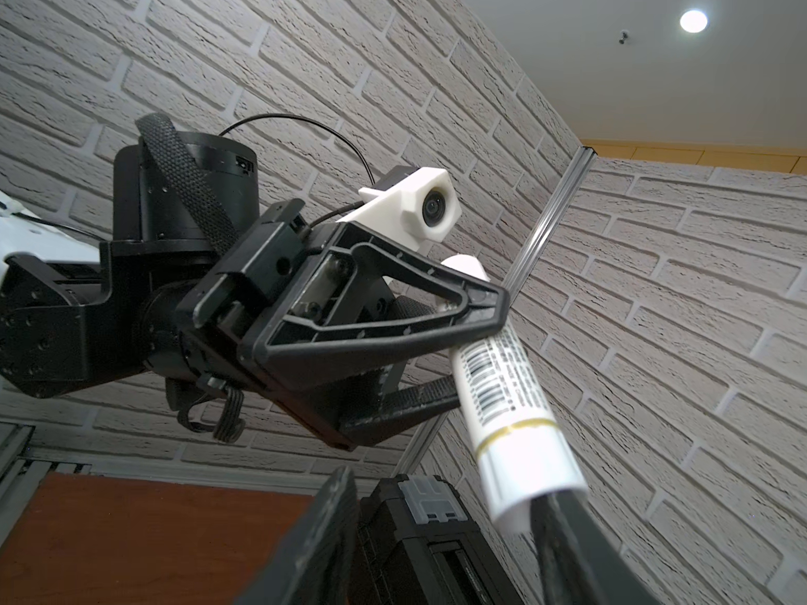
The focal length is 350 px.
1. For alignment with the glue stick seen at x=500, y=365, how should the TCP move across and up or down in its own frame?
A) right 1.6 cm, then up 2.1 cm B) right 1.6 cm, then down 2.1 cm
A
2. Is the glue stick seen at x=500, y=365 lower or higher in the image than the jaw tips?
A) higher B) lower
A
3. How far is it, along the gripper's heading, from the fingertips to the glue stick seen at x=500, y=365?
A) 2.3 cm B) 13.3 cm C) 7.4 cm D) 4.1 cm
A
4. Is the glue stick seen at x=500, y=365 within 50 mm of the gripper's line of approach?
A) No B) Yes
B
